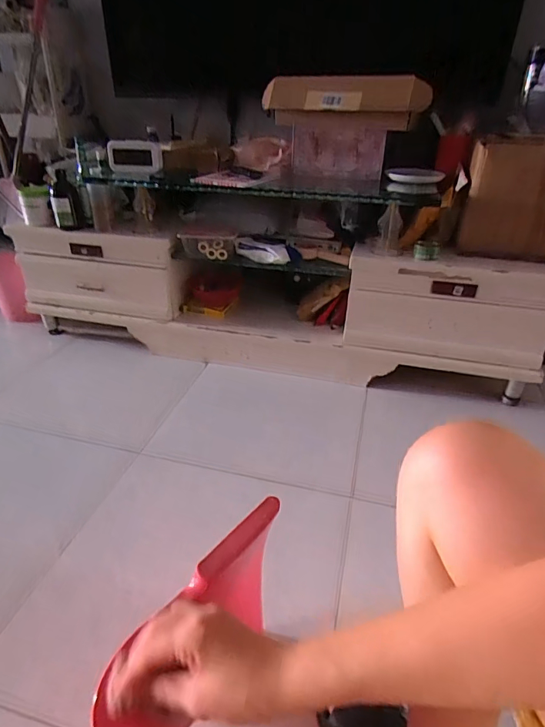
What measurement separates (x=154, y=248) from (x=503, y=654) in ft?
4.128

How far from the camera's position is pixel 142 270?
4.431 ft

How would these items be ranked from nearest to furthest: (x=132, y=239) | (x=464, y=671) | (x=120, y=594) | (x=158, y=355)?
(x=464, y=671) < (x=120, y=594) < (x=132, y=239) < (x=158, y=355)

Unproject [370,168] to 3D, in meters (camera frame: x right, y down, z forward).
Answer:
(0.278, -0.552, 1.232)

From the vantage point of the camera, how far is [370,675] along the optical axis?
1.000 ft

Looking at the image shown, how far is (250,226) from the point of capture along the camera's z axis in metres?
1.463

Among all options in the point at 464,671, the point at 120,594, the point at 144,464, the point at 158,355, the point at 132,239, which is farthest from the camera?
the point at 158,355

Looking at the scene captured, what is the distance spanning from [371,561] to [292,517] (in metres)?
0.169

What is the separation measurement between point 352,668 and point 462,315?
1.050 meters

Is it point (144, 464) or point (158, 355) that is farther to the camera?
point (158, 355)

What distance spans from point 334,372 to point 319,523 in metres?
0.568

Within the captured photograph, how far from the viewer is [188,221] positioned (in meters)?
1.433

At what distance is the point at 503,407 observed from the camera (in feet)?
4.226

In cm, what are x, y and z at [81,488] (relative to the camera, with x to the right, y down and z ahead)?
(-41.5, 27.2, 94.9)

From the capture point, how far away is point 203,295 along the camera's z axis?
1.446 meters

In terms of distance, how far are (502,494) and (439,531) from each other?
0.211 feet

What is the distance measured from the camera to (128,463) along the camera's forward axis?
1.019 meters

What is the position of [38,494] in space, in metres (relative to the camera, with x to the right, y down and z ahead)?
(-0.513, 0.287, 0.955)

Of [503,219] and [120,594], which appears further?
[503,219]

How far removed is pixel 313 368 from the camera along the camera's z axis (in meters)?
1.369

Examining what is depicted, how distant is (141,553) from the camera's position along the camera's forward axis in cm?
82.4

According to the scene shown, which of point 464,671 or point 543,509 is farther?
point 543,509

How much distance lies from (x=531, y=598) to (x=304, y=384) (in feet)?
3.511
